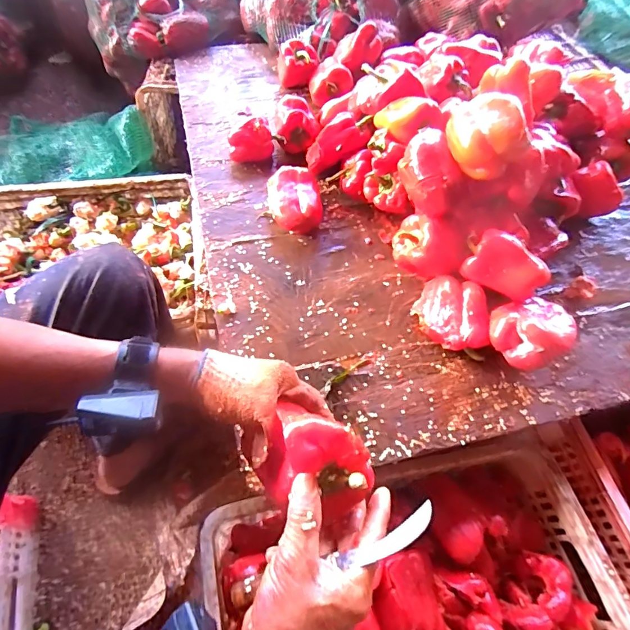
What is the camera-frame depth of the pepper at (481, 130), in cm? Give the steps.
Opposite edges: (488, 92), (488, 180)
Physical size across the view ≈ 12.1 cm
Size in pixels = 180 - 92 = 88 px
Focal length ≈ 420 px
Distance from the camera = focal length · physical size / size in pixels = 420 · 12.1 / 88 = 57.8 cm
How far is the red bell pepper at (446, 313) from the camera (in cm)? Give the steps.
Opposite edges: (411, 312), (489, 313)
Physical size across the view ≈ 11.2 cm
Size in pixels = √((489 - 411)² + (313 - 312)²) = 78 px
Distance from the camera = focal length · physical size / size in pixels = 420 · 11.2 / 78 = 60.3 cm
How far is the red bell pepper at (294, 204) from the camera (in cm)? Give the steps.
Opposite edges: (295, 166), (295, 233)
Physical size across the view ≈ 11.4 cm
Size in pixels = 233 - 166 = 67 px
Distance from the camera = focal length · physical size / size in pixels = 420 · 11.4 / 67 = 71.5 cm
